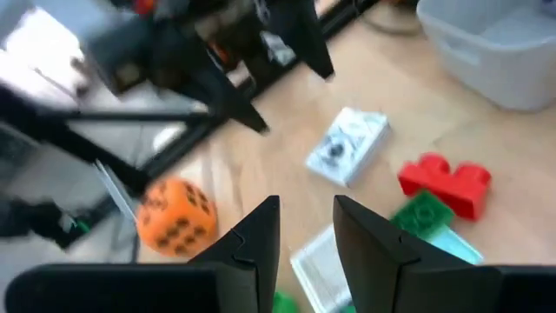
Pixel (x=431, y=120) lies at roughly 29.8 cm from the camera.
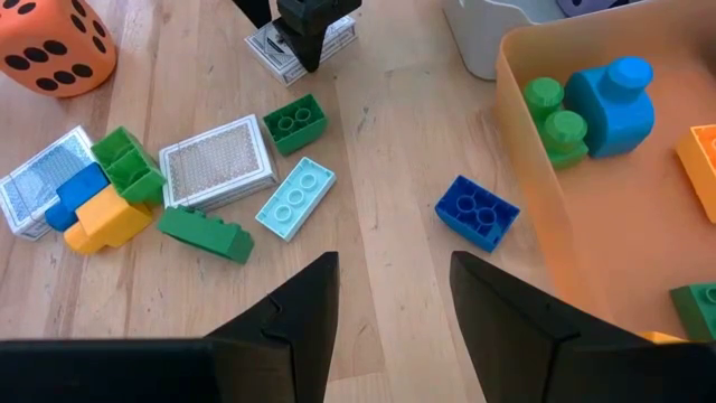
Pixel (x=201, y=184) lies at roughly 29.0 cm from the camera.
